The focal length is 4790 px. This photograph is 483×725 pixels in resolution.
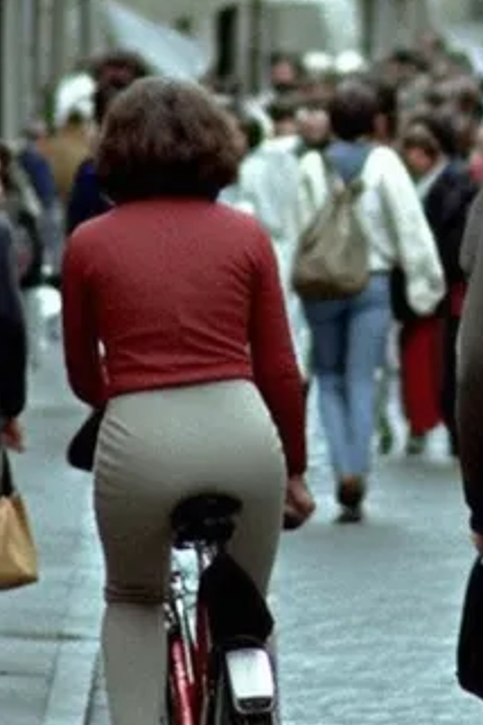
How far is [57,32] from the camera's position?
4065 cm

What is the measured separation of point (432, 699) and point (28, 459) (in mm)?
7831

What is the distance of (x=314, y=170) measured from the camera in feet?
66.8

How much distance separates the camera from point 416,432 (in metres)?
22.0

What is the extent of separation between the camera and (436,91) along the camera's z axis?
26.3 metres

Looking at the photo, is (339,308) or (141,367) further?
(339,308)

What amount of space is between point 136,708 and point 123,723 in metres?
0.04

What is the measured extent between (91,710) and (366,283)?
251 inches

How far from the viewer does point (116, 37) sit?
44.3 metres

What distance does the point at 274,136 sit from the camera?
30.6 meters

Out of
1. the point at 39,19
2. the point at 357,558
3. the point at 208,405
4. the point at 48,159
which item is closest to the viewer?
the point at 208,405

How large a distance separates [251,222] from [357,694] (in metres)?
4.06

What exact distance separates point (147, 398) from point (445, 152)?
42.8 ft

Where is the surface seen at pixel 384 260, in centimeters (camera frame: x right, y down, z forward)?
(57, -40, 1905)

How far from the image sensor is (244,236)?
9.16 meters

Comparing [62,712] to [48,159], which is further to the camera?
[48,159]

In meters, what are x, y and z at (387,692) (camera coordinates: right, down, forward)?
(0.40, 0.90, 13.15)

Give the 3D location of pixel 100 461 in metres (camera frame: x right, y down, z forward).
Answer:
(-0.26, 0.19, 9.01)

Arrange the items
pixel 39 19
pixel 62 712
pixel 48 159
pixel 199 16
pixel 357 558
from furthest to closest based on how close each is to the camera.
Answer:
pixel 199 16 > pixel 39 19 > pixel 48 159 > pixel 357 558 > pixel 62 712

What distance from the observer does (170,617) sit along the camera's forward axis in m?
9.42

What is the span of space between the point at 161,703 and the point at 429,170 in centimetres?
1271

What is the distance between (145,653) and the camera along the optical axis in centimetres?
927

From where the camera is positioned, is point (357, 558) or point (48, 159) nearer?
point (357, 558)
